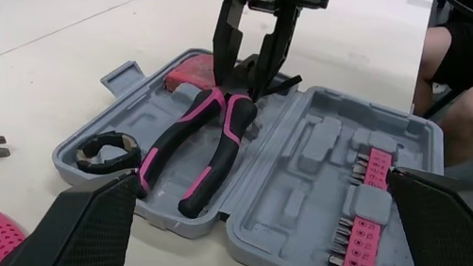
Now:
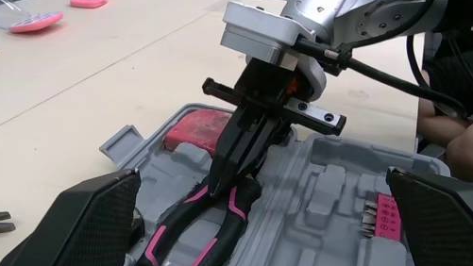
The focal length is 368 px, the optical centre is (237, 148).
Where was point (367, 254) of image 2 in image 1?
[354, 199]
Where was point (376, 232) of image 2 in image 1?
[365, 181]
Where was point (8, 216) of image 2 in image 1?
[3, 140]
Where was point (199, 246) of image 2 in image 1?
[193, 178]
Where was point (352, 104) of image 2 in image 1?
[352, 68]
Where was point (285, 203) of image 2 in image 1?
[280, 146]
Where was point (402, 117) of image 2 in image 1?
[402, 83]
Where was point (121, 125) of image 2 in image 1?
[123, 61]
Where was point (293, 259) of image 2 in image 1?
[282, 198]
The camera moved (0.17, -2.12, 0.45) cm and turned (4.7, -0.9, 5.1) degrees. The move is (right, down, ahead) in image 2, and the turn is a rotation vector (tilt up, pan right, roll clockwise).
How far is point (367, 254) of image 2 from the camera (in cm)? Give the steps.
Same point in image 1: (354, 199)
Lens distortion: small
Corrected for the turn = (354, 199) rotated by (-4.7, 0.9, -5.1) degrees = (368, 219)
Shift in y = 219 - 254 = -35 px
Pixels from centre = 219 - 148 = 71 px
Depth = (focal length × move down - pixels from centre × move ahead) / shift = (368 × (-2.12) - 71 × 0.45) / (-35) = (-780.16 - 31.95) / (-35) = -812.11 / (-35) = 23.2 cm
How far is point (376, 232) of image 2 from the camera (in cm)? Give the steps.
Same point in image 1: (365, 181)
Lens distortion: small
Corrected for the turn = (365, 181) rotated by (-4.7, 0.9, -5.1) degrees = (377, 200)
Shift in y = 200 - 232 = -32 px
Pixels from centre = 200 - 148 = 52 px
Depth = (focal length × move down - pixels from centre × move ahead) / shift = (368 × (-2.12) - 52 × 0.45) / (-32) = (-780.16 - 23.4) / (-32) = -803.56 / (-32) = 25.1 cm
